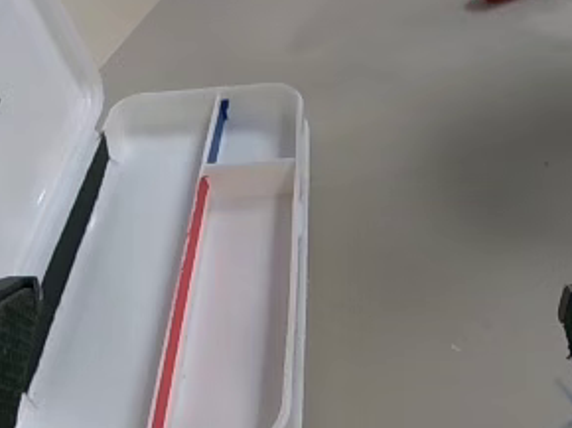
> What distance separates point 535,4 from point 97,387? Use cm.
30.3cm
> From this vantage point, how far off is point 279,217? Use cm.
29.1cm
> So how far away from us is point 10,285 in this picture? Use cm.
9.4cm
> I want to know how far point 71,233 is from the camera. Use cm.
28.6cm
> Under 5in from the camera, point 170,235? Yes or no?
No
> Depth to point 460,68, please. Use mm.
370mm
